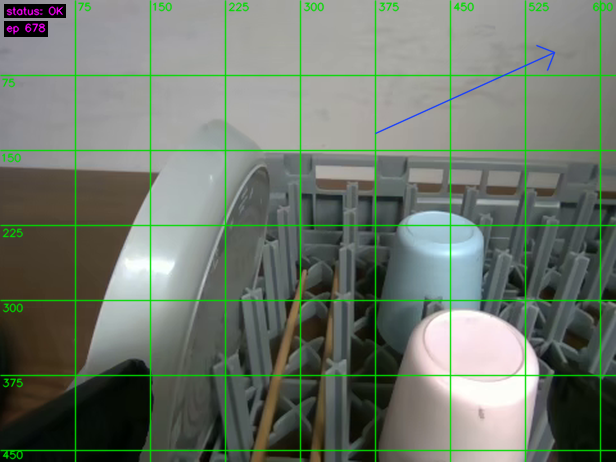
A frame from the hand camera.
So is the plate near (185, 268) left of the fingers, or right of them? left
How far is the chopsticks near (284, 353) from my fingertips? 8.4 inches
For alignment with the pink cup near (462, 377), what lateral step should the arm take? right 1.8 inches
